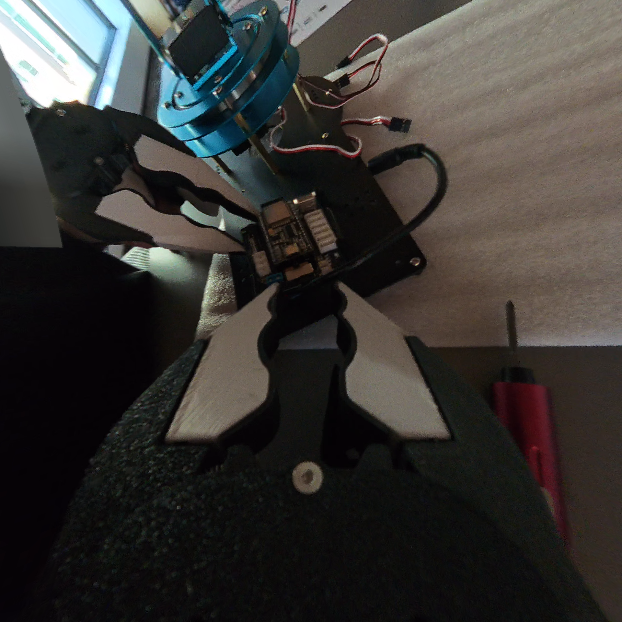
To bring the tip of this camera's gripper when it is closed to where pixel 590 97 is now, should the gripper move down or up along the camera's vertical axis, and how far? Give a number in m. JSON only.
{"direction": "up", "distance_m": 0.104}

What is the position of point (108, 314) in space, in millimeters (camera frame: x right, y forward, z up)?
(-187, 241, -3)

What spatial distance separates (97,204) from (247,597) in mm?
224

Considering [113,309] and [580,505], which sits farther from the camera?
[113,309]

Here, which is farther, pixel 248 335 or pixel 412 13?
pixel 412 13

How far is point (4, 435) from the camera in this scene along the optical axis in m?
0.157

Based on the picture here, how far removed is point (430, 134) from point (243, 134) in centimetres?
13.6

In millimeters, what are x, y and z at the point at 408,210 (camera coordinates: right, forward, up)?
(65, 172, 66)

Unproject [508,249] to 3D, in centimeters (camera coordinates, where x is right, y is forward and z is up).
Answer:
(10.5, 13.9, 3.3)

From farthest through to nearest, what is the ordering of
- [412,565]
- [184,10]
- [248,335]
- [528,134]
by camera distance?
[184,10], [528,134], [248,335], [412,565]

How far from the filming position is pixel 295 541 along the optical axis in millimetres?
43

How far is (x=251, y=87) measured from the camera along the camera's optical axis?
180mm

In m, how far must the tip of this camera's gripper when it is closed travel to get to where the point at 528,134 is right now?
0.157

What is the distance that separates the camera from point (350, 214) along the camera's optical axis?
183 mm

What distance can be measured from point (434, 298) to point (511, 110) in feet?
0.435

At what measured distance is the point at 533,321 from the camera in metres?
0.124

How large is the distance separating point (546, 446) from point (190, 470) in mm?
123

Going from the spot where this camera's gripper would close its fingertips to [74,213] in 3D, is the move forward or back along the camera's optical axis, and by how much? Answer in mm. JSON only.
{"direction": "forward", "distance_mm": 21}

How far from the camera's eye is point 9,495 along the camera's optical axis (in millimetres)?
152

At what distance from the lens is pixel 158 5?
10.317ft

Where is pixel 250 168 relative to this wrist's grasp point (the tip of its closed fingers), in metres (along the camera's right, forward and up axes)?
(-0.059, 0.104, 0.125)

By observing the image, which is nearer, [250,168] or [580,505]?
[580,505]

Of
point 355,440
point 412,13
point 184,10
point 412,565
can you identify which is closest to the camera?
point 412,565

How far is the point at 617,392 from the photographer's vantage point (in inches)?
4.15

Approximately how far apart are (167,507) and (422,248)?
16.4 cm

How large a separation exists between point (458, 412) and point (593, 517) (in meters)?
0.089

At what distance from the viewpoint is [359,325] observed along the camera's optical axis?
3.93 inches
